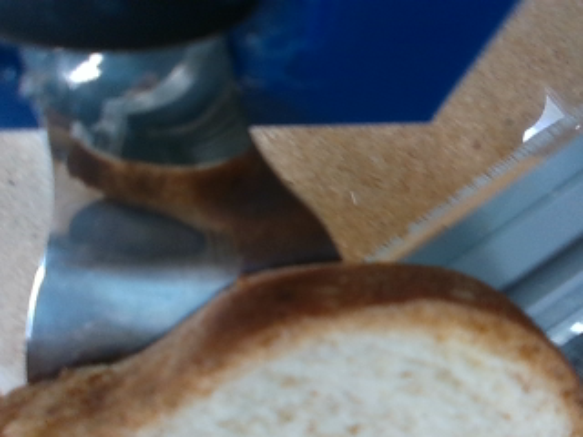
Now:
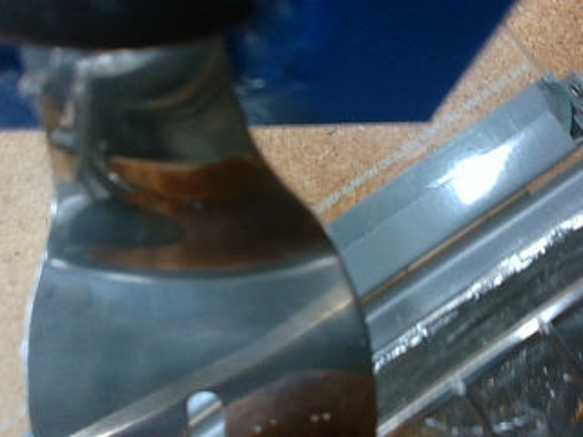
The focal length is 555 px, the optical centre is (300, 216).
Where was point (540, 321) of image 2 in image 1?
out of view
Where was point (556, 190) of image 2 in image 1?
out of view
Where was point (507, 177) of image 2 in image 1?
out of view
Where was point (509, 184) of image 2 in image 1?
out of view
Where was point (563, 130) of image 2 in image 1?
out of view
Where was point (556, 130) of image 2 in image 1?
out of view
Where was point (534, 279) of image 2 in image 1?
out of view
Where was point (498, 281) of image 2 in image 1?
out of view
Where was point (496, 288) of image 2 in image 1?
out of view
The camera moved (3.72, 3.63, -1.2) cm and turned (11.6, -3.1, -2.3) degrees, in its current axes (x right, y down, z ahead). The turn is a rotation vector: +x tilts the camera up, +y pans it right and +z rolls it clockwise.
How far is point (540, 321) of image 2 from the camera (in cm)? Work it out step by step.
Same point in image 1: out of view, so can't triangulate
Depth by eye ≈ 9.7 cm
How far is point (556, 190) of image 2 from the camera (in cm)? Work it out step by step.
Same point in image 1: out of view, so can't triangulate
Depth by eye ≈ 14.8 cm
